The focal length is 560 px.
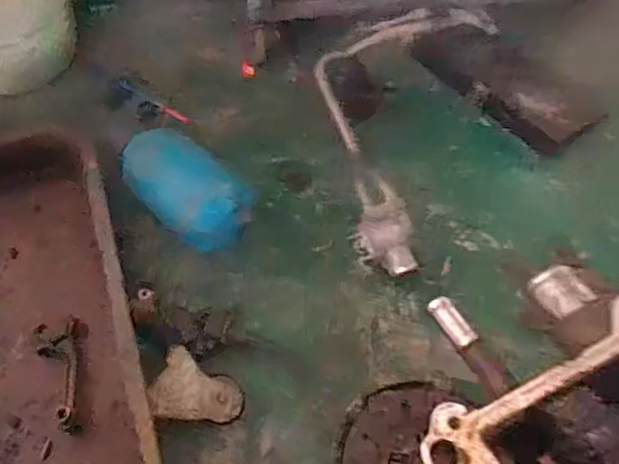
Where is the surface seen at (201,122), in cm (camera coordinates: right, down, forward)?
(-20.9, -21.0, 104.9)

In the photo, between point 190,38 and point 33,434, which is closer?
point 33,434

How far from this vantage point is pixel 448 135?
110.1cm

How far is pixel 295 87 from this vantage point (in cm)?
112.5

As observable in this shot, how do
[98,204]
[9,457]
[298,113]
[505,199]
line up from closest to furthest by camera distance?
1. [9,457]
2. [98,204]
3. [505,199]
4. [298,113]

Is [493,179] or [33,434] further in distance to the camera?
[493,179]

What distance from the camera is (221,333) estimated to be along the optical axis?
2.646 ft

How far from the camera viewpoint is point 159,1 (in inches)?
47.68

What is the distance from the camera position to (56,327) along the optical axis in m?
0.772

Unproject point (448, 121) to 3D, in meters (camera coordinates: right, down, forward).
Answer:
(0.240, -0.205, 1.101)

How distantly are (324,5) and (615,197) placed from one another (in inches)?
23.33

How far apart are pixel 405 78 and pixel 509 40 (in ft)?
0.737

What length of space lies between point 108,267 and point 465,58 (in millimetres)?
740

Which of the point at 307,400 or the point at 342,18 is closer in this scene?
the point at 307,400

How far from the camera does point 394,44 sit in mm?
1084

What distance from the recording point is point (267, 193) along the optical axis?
0.965 metres

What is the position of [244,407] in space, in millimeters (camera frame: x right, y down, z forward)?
(-91, 231, 763)

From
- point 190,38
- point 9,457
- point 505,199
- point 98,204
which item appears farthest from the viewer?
point 190,38

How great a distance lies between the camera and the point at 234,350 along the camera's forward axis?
79.8 cm

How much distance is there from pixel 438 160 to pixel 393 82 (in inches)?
6.70

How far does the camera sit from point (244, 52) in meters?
1.084

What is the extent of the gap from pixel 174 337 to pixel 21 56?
0.580 meters

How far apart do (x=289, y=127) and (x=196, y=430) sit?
0.606 metres
